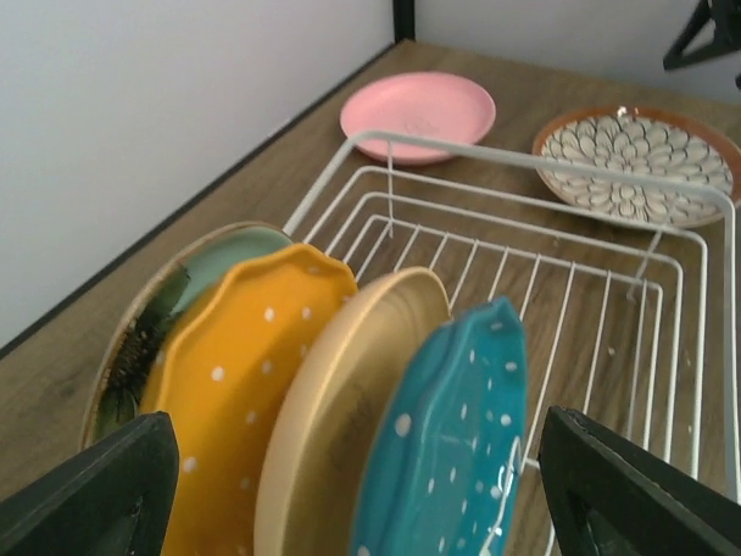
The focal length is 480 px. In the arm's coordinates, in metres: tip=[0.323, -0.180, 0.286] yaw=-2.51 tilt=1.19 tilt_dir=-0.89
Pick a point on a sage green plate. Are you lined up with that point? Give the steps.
Sage green plate: at (162, 313)
Going straight down, the gripper lands: below the image
Gap right in the image ≈ -0.105 m
Gap up in the image ≈ 0.102 m
Image right, in the arm's axes = (cos(yaw), sin(yaw)) = (cos(-2.51), sin(-2.51)) = (-0.807, -0.590)
Image up, in the arm's axes = (-sin(yaw), cos(yaw)) = (0.590, -0.807)
Move = gap right × image right + gap up × image up = -0.105 × (-0.807, -0.590) + 0.102 × (0.590, -0.807) = (0.145, -0.020) m
Goal = tip + move = (0.323, -0.180) + (0.145, -0.020) = (0.468, -0.200) m
Length of the move = √(0.145² + (-0.020)²) = 0.146 m
Lined up (within 0.02 m)? 0.146 ≥ 0.02, so no
